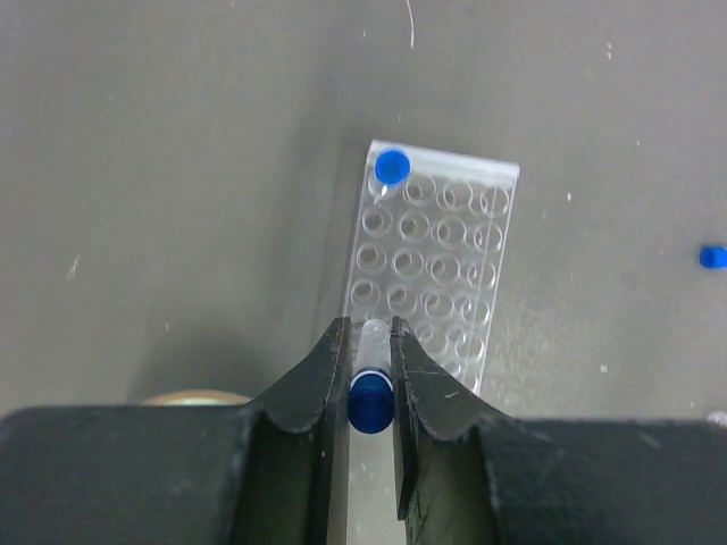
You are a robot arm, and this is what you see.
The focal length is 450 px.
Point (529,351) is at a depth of 26.5 centimeters.
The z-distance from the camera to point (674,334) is 27.0 centimeters.
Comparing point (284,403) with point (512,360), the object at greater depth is point (512,360).
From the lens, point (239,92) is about 24.2 centimeters away.
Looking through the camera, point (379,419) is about 11.9 centimeters away.
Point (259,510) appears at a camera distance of 4.3 centimeters.
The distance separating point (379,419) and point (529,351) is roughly 17.3 centimeters.
